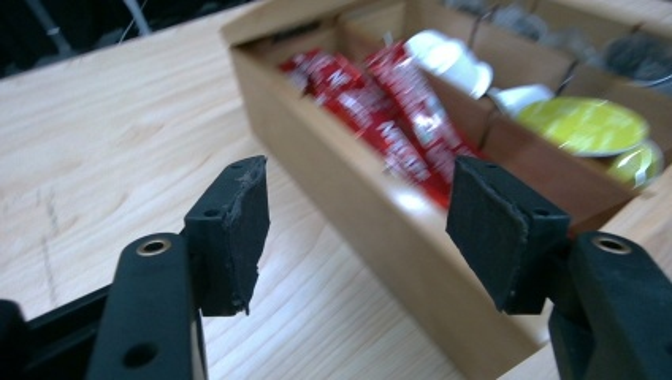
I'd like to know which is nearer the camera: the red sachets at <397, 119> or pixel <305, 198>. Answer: The red sachets at <397, 119>.
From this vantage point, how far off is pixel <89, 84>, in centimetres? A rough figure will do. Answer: Around 34 centimetres.
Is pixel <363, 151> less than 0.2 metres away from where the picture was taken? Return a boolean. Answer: True
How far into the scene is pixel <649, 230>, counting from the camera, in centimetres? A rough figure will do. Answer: Around 12 centimetres.
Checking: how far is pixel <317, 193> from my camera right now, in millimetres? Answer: Around 210 millimetres.
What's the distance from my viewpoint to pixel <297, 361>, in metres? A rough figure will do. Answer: Around 0.17 metres.
